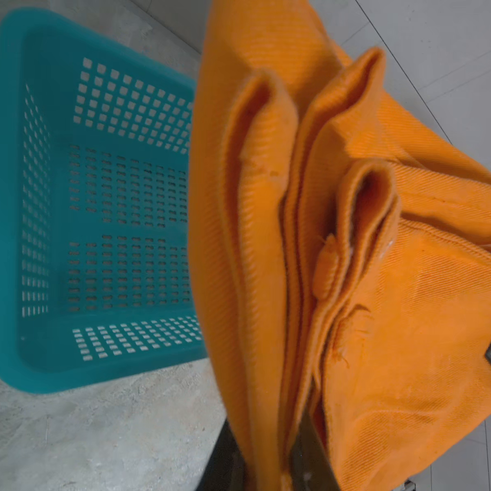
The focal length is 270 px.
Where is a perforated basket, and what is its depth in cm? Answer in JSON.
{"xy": [87, 278], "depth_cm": 29.1}
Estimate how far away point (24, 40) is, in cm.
19.4
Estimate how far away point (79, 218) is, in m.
0.293
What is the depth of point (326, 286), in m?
0.084
